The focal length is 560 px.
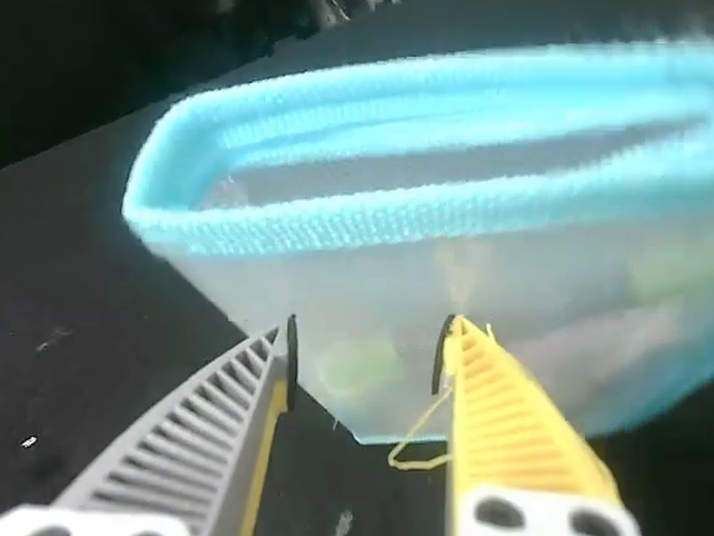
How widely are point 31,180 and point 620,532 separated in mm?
575

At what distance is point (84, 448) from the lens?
1.104ft

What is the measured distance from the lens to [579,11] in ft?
1.516

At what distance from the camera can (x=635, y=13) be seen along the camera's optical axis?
1.452ft

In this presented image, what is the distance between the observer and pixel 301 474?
29.4 cm

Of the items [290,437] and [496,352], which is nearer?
[496,352]

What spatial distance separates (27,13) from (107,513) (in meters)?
0.565

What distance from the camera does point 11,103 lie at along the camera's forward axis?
53.9 centimetres

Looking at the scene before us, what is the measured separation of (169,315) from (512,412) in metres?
0.317

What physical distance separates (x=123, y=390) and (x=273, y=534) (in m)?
0.139

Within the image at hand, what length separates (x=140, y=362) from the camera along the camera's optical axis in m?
0.364

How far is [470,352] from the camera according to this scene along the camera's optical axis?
12.8cm

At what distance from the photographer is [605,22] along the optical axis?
0.445 metres

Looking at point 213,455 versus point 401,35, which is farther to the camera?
point 401,35

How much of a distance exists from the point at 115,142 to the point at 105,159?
2.2cm

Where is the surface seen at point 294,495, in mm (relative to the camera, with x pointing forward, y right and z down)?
(288, -32, 115)

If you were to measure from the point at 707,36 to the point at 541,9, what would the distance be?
0.131 metres

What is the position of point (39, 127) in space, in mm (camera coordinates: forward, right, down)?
(566, -321, -142)

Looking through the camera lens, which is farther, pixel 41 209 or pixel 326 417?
pixel 41 209

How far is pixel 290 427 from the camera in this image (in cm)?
31.2

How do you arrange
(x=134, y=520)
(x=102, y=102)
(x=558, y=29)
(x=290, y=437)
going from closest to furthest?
1. (x=134, y=520)
2. (x=290, y=437)
3. (x=558, y=29)
4. (x=102, y=102)

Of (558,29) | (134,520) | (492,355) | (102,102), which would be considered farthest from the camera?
(102,102)

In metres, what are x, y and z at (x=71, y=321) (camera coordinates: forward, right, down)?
(0.404, -0.204, 0.038)
